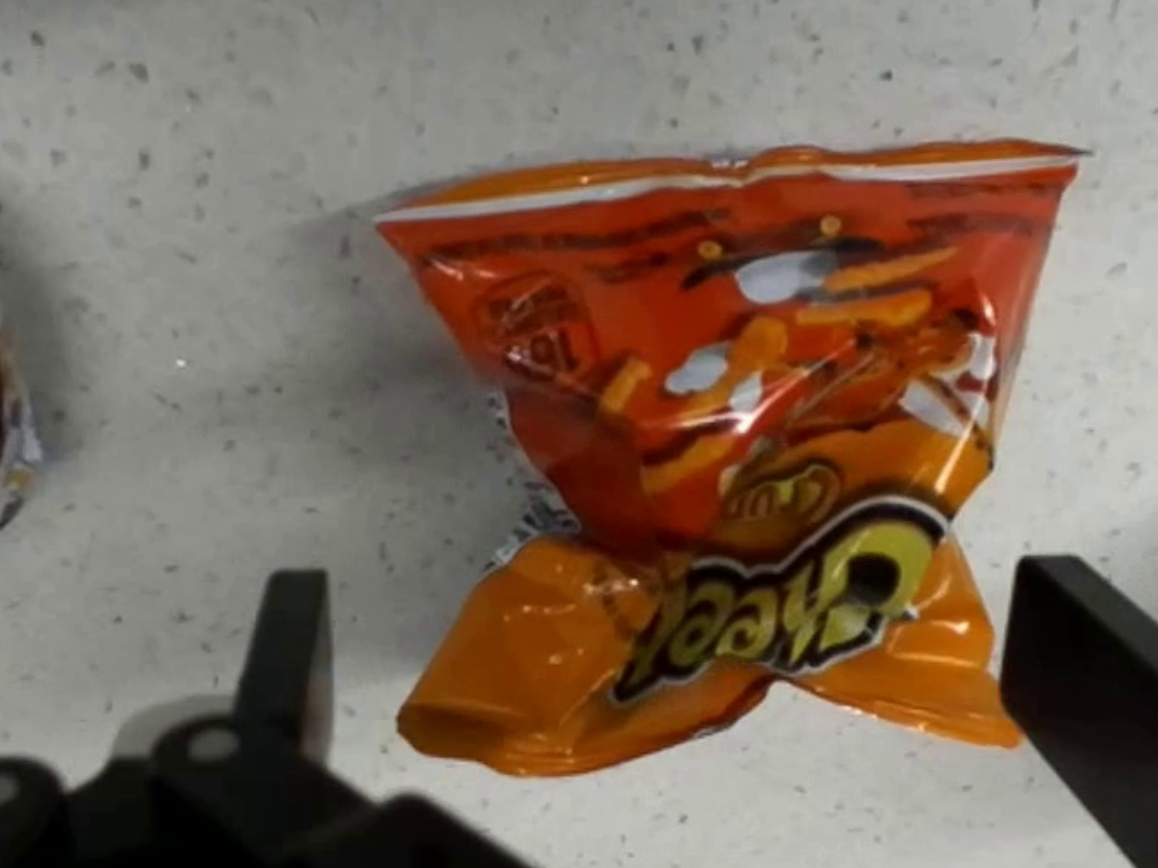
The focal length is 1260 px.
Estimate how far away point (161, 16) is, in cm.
19.3
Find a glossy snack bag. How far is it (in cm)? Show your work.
Pixel: (748, 470)
Edges: (727, 160), (751, 708)
Apparent span = sqrt((751 - 727)^2 + (708 - 160)^2) = 549 px
True span ≈ 9.1 cm
Distance = focal length * true span / apparent span = 1260 * 9.1 / 549 = 20.9 cm
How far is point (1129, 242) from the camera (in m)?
0.233
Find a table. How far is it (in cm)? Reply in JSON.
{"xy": [180, 295], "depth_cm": 22.1}
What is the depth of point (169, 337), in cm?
22.6
